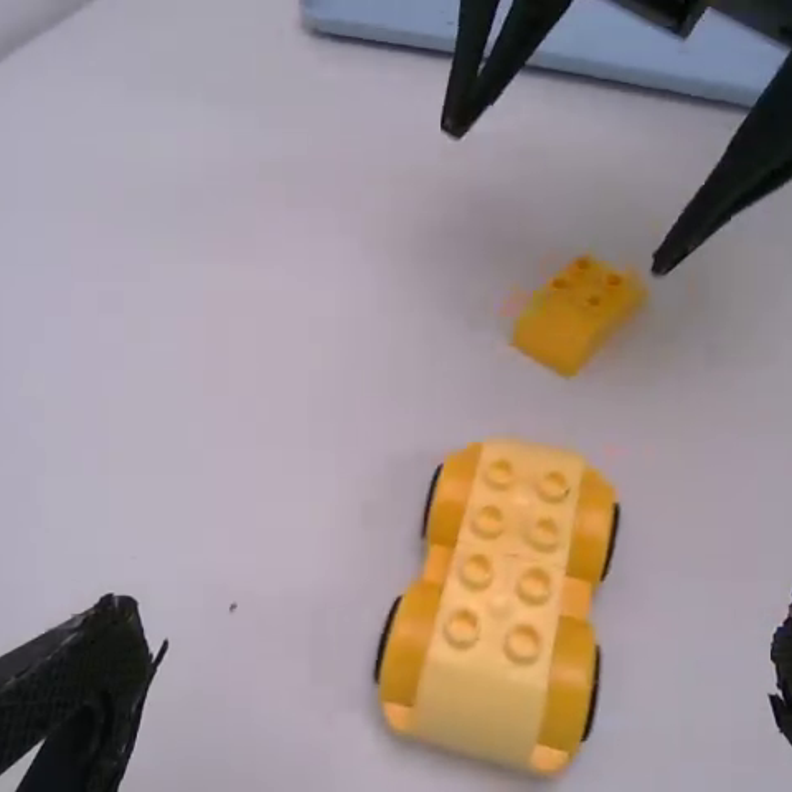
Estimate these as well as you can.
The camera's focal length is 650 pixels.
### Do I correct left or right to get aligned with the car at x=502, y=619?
From the hand's current position, the car at x=502, y=619 is to the right.

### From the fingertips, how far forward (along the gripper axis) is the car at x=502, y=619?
The approach-axis offset between the TCP and the car at x=502, y=619 is 57 mm.

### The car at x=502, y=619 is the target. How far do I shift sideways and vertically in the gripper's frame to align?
In the gripper's own frame, pointing the fingers straight at the car at x=502, y=619 calls for a shift of 12 mm to the right and 53 mm down.

